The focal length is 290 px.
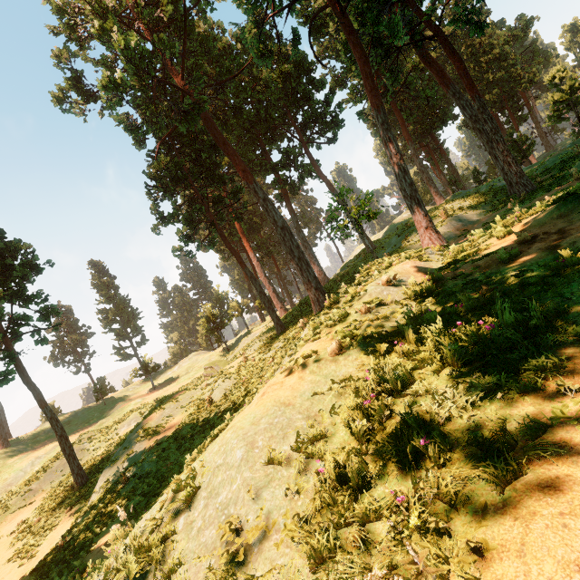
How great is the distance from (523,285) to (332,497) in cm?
423

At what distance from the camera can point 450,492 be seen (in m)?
2.23

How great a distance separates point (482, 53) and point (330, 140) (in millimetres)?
33722

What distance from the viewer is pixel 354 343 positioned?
5.57m

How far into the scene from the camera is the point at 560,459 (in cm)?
198

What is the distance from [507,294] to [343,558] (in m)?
4.22

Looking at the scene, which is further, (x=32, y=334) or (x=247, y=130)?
(x=247, y=130)

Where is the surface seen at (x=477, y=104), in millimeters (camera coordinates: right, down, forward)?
(13289, -13161, 20594)

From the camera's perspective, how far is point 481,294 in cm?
509

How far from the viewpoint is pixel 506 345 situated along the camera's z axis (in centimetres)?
329

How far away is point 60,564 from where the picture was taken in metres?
10.9

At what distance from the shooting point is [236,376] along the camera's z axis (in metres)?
19.2

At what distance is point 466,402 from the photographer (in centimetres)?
293

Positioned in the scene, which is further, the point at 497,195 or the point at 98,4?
the point at 497,195

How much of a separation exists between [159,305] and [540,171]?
265 feet

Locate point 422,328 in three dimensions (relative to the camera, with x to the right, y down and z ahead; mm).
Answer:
(2187, 634, 4777)

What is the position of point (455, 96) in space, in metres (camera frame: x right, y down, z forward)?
(13.84, -16.19, 24.27)

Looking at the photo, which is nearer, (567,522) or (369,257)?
(567,522)

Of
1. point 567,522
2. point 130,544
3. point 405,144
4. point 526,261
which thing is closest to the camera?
point 567,522

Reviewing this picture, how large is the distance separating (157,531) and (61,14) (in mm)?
28374

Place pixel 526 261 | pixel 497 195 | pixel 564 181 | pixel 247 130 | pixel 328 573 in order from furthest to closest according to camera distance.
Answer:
pixel 247 130 > pixel 497 195 > pixel 564 181 > pixel 526 261 > pixel 328 573

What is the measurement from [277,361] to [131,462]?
34.3ft

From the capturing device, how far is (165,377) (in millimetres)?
49406
